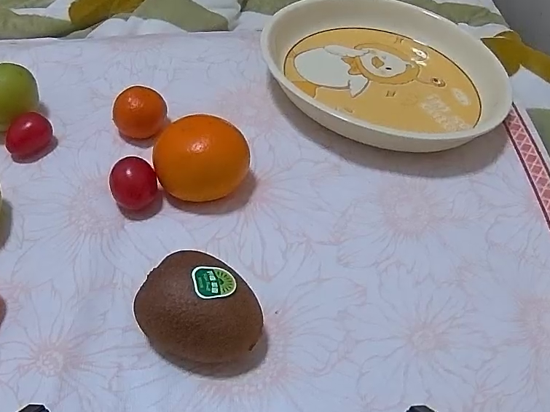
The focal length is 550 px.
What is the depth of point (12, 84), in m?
0.348
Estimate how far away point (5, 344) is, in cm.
28.1
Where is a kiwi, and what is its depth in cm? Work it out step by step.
Pixel: (197, 311)
Edges: (154, 268), (242, 357)
Apparent span = √((242 - 154)² + (357 - 268)²) = 125 px
Real span ≈ 6.1 cm
Depth = focal length · real span / apparent span = 550 · 6.1 / 125 = 26.8 cm
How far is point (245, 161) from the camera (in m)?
0.317
